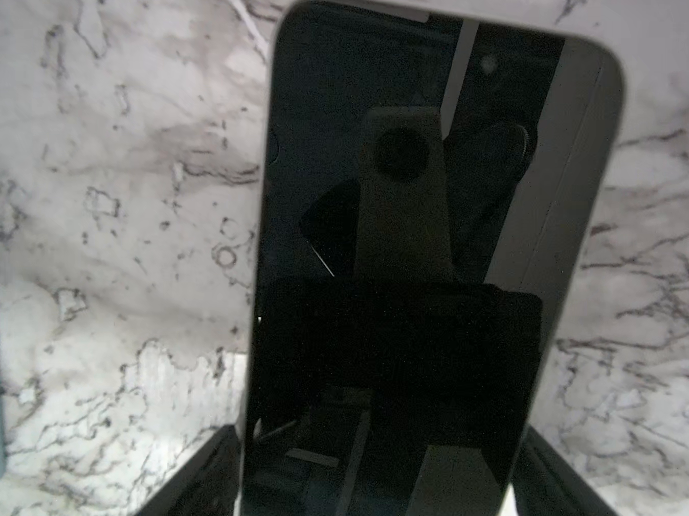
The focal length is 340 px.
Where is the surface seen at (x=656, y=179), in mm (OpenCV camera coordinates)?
(72, -17, 72)

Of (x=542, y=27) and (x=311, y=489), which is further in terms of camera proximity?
(x=311, y=489)

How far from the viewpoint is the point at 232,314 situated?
0.313 ft

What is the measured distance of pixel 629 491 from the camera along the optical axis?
0.092 m

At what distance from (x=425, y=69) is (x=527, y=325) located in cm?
6.0

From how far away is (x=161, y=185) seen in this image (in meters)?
0.089

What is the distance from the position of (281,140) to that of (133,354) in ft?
0.231

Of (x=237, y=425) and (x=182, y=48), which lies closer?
(x=182, y=48)

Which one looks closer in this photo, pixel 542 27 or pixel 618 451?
pixel 542 27

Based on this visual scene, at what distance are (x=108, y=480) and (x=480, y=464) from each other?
0.112 m

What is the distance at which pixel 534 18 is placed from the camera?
6.9 cm

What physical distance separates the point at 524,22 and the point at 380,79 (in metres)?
0.033

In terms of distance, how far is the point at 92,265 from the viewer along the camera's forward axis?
9.8 cm

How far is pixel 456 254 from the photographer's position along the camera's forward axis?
0.078m

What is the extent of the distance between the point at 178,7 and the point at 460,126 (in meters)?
0.067

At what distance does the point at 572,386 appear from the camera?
0.087 m

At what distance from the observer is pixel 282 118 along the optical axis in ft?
0.261

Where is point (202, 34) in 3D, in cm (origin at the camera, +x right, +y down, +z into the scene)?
(-3.1, -4.7, 8.0)

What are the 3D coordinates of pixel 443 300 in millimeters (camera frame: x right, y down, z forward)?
(24, 9, 80)

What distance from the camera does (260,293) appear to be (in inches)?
3.50

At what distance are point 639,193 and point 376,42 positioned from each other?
6.8 centimetres
